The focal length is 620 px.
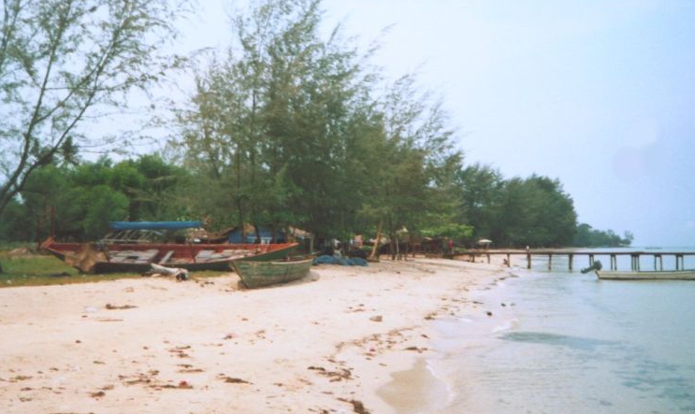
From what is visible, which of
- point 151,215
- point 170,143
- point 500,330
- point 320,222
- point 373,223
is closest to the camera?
point 500,330

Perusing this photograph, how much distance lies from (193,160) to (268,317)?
14278 millimetres

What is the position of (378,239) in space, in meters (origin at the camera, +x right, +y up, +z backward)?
(1.86, -1.97, -37.19)

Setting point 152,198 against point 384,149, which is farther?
point 384,149

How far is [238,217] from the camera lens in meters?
25.3

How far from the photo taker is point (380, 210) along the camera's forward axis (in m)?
32.0

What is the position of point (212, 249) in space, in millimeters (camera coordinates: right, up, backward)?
(-4803, -1536, -22247)

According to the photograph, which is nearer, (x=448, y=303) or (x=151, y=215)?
(x=448, y=303)

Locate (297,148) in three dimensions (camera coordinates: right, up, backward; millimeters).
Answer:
(-2119, 2526, -26571)

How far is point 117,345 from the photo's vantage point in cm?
817

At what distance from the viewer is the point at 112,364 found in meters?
7.07

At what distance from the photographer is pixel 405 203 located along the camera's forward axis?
37.0m

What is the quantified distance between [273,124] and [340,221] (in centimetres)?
639

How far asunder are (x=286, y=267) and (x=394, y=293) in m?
3.54

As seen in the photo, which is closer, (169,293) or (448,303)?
(169,293)

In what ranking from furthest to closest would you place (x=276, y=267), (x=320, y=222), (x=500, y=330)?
(x=320, y=222) → (x=276, y=267) → (x=500, y=330)

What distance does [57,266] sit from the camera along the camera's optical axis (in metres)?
24.2

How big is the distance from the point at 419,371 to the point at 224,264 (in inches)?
515

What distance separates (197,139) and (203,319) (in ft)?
47.7

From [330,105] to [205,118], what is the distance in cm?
603

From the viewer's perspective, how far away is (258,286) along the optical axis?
17827 mm

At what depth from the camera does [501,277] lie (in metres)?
38.1

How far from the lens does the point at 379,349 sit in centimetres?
1033
